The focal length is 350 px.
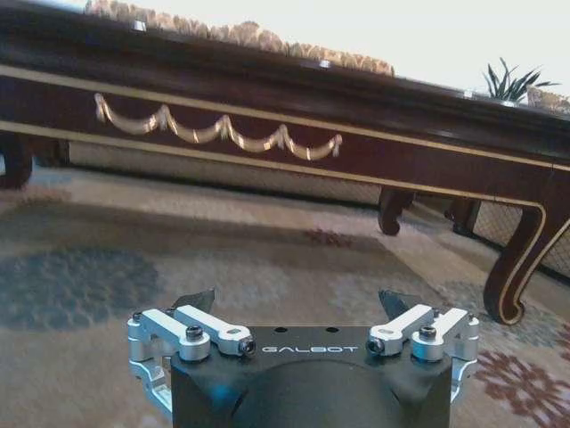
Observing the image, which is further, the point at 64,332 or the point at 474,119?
the point at 474,119

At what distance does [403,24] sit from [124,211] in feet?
8.214

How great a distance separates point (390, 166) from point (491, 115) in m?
0.223

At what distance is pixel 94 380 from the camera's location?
19.77 inches

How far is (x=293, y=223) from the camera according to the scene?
150.1cm

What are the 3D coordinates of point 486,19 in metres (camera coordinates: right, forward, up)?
(1.629, 2.711, 1.536)

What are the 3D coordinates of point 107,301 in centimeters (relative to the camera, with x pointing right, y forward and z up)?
(-34.6, 70.0, -17.5)

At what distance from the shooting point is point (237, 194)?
186.3cm

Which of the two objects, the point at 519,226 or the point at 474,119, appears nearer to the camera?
the point at 474,119

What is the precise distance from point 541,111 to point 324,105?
44.2cm

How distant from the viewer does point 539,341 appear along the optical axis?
824mm

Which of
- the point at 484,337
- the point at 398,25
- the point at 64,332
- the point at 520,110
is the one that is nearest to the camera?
the point at 64,332

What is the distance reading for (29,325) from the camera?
0.591 m

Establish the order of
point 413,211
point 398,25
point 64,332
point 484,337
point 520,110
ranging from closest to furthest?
point 64,332
point 520,110
point 484,337
point 413,211
point 398,25

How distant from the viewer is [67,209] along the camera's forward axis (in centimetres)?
119.5

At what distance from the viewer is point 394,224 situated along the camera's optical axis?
1.554 meters

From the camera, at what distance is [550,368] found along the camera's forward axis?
0.721 m

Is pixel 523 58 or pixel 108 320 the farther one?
pixel 523 58

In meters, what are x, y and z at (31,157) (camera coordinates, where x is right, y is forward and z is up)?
(-0.960, 1.345, 0.223)

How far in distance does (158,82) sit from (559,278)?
5.054 ft

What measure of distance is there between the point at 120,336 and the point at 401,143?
64.4 centimetres

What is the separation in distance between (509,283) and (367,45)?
232.5cm

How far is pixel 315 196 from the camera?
6.439 feet
